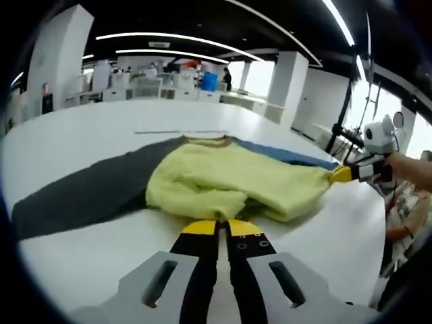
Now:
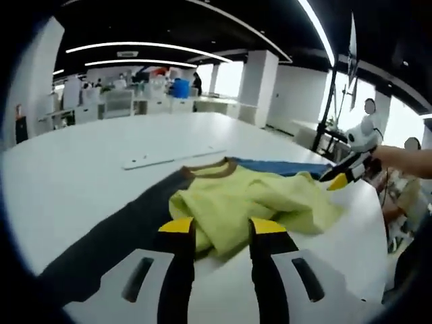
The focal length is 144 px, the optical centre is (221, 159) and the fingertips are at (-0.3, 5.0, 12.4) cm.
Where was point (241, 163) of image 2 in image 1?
[239, 142]
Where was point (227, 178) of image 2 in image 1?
[219, 149]
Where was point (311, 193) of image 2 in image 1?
[306, 181]
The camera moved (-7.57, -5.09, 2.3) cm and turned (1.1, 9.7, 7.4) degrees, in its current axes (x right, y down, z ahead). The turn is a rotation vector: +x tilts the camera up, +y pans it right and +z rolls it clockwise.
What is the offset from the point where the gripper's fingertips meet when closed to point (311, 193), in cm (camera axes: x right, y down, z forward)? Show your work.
Match in image 1: (306, 181)
Lens distortion: too large to triangulate
Estimated depth ≈ 26.8 cm
Right of the camera ≈ 20.0 cm
Down from the camera ≈ 7.5 cm
From the fingertips = (right, down, depth) − fingertips = (20.0, 7.5, 26.8) − (-0.3, 5.0, 12.4) = (20.3, 2.5, 14.4) cm
Between the fingers? no
